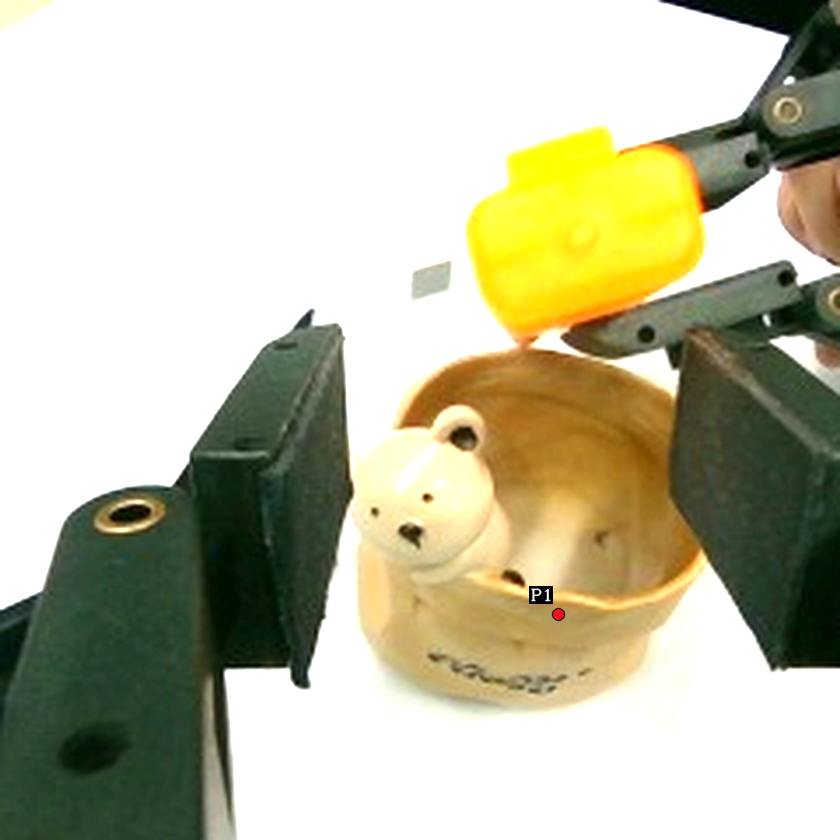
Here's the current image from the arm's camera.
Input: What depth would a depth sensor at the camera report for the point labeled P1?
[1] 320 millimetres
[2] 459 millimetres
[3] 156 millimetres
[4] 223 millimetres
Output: [3]
